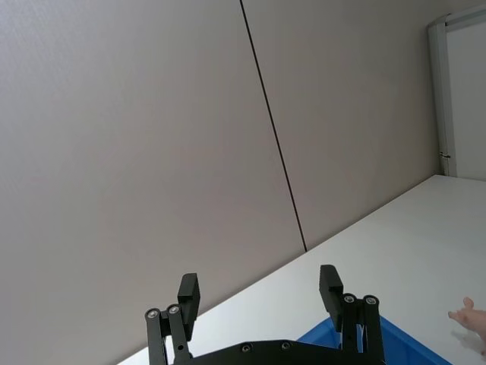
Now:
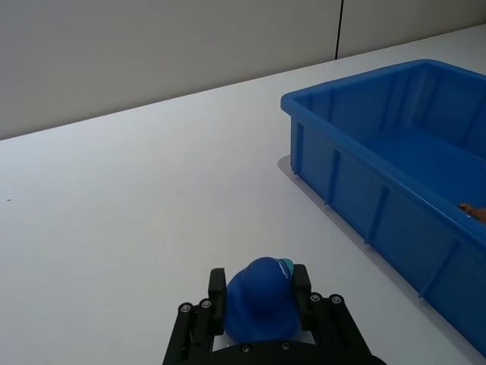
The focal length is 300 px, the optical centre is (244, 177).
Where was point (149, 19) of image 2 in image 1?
[140, 282]
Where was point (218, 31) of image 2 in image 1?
[198, 269]
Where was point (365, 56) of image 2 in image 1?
[332, 244]
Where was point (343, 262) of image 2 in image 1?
out of view
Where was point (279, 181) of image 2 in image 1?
out of view
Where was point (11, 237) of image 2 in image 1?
out of view
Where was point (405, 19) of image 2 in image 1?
[359, 198]
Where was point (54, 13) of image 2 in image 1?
[67, 306]
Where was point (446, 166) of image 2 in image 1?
out of view
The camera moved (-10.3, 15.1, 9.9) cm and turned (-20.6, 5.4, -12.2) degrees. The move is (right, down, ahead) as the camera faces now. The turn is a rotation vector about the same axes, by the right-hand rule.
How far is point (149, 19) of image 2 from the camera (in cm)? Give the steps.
Match in image 1: (140, 282)
Lens distortion: small
With the camera's turn undone = (140, 282) rotated by (20.6, -5.4, 12.2) degrees = (104, 146)
Shift in y = 146 - 19 = 127 px
Pixels from centre = 146 - 177 = -31 px
Depth = (focal length * move down - pixels from centre * move ahead) / shift = (300 * 15.1 - (-31) * 9.9) / 127 = (4530 - (-306.9)) / 127 = 4836.9 / 127 = 38.1 cm
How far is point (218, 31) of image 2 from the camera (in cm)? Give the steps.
Match in image 1: (198, 269)
Lens distortion: small
With the camera's turn undone = (198, 269) rotated by (20.6, -5.4, 12.2) degrees = (164, 145)
Shift in y = 145 - 31 = 114 px
Pixels from centre = 145 - 177 = -32 px
Depth = (focal length * move down - pixels from centre * move ahead) / shift = (300 * 15.1 - (-32) * 9.9) / 114 = (4530 - (-316.8)) / 114 = 4846.8 / 114 = 42.5 cm
